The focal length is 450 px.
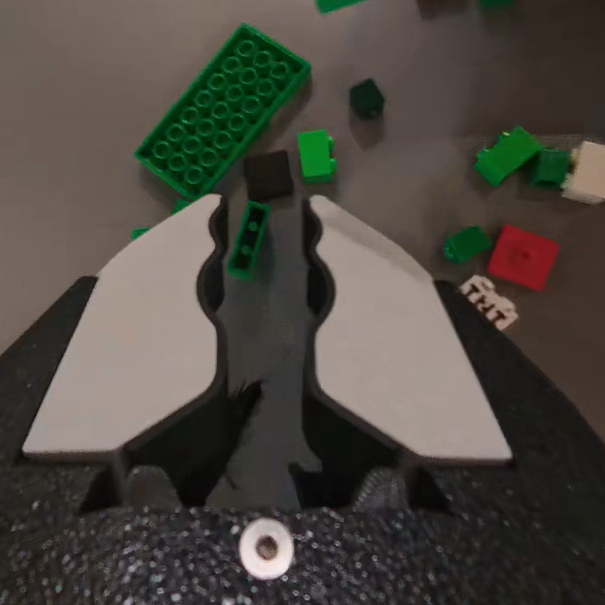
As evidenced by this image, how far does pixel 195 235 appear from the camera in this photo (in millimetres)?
104

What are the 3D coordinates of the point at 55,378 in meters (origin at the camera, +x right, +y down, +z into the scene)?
(-0.040, 0.012, 0.072)

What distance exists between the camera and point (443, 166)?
15.1cm

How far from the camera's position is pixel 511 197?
14.8 centimetres

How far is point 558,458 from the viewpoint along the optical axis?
70 millimetres

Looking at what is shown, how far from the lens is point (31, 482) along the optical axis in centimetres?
6.1

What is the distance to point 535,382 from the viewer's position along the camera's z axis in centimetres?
8.0

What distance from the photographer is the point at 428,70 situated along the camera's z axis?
15.2 centimetres

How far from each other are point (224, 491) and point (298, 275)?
7.2 centimetres

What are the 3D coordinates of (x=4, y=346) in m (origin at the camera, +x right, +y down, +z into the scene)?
(-0.111, 0.015, 0.161)

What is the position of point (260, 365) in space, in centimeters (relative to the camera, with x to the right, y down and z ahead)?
(-1.5, 1.9, 15.3)

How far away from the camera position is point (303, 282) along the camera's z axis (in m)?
0.153

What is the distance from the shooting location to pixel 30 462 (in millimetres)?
63
